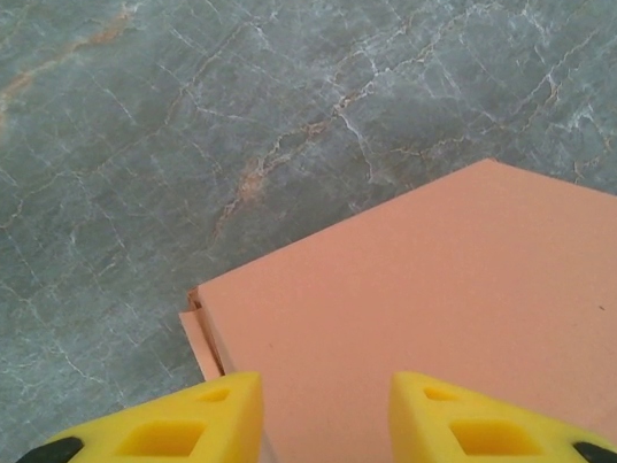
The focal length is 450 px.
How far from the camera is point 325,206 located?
22.5cm

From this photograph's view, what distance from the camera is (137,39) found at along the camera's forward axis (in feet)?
0.716

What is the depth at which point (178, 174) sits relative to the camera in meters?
0.211

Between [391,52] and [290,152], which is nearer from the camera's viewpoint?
[290,152]

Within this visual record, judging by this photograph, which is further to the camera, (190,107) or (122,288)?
(190,107)

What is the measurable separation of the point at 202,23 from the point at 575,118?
22.4 centimetres

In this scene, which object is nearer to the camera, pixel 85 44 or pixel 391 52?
pixel 85 44

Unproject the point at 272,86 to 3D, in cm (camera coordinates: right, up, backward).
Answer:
(-1.8, 7.4, -23.0)

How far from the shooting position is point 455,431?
69 mm

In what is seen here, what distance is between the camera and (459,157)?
24.6 centimetres

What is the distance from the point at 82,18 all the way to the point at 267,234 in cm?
13.5

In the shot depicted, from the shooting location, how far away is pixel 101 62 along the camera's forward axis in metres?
0.213

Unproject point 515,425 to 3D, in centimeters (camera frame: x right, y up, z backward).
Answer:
(3.1, -2.9, -6.8)

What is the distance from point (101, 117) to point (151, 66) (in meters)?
0.035

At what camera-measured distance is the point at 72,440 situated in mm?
65

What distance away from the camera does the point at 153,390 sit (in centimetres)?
19.3

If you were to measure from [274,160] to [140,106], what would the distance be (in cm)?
6.7
